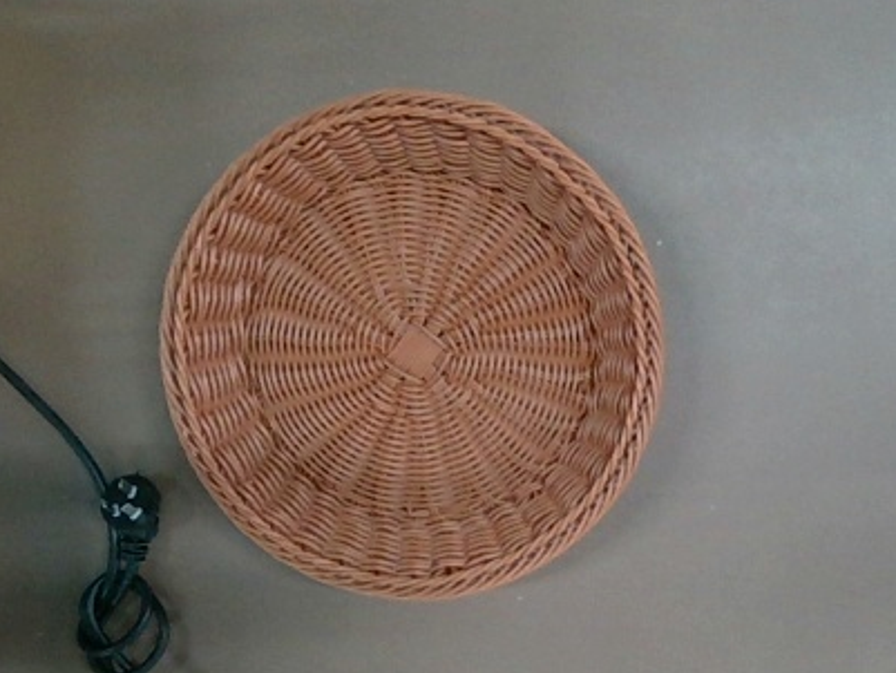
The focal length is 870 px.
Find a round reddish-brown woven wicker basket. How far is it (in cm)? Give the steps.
Location: (412, 327)
Opposite edges: (411, 92), (411, 598)
Apparent size = 598 - 92 = 506 px
Real size: about 29.2 cm
Depth = focal length * real size / apparent size = 870 * 29.2 / 506 = 50.2 cm
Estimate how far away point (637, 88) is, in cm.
52.5
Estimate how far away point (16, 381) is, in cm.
56.0
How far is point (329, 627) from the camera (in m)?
0.59
